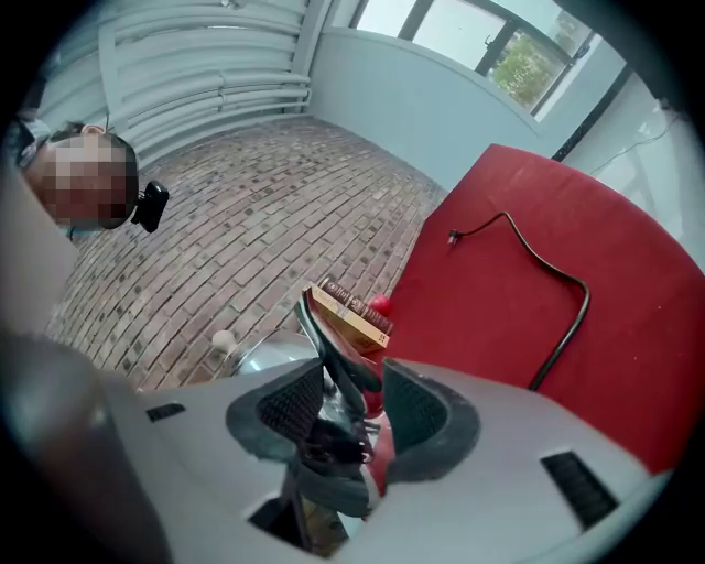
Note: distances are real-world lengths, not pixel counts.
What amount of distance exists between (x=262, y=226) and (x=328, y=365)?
2.214ft

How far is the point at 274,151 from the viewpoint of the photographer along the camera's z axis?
0.90 m

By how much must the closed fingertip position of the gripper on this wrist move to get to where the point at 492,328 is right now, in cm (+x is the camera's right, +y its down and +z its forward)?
(16.4, 0.3, 4.2)

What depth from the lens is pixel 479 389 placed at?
58 mm

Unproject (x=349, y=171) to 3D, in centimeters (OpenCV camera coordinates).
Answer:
(-1.4, -73.7, 102.2)

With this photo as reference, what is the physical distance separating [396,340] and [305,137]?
161.9 cm

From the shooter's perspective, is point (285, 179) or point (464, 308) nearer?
point (464, 308)

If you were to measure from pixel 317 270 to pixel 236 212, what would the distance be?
1.478ft

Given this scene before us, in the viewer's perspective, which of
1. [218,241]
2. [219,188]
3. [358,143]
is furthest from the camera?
[358,143]

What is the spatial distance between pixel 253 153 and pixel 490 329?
1.35m

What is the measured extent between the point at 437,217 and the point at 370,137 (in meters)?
1.47

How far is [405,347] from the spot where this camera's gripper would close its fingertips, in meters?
0.24

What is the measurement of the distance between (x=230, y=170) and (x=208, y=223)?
16.59 inches

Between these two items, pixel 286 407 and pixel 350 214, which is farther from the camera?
pixel 350 214

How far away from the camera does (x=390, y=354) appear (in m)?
0.34

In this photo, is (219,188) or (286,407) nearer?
(286,407)

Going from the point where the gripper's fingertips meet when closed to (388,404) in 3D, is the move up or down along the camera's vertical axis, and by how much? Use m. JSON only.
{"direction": "down", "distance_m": 0.031}

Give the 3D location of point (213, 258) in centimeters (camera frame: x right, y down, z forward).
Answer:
(-49.3, -7.3, 48.9)

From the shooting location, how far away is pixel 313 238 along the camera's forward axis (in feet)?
2.18

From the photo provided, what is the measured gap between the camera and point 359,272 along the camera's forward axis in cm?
65.8

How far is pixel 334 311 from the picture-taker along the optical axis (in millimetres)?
379

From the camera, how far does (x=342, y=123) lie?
58.14 inches

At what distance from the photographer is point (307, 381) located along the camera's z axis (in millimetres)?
85

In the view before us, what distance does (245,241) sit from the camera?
0.56 m

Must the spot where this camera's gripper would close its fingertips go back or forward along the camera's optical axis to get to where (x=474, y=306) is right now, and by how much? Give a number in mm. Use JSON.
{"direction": "forward", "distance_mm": 94}

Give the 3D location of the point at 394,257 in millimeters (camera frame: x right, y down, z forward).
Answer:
(203, -102, 763)

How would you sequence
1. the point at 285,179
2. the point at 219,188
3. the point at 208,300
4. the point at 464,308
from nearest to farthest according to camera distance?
1. the point at 464,308
2. the point at 208,300
3. the point at 219,188
4. the point at 285,179
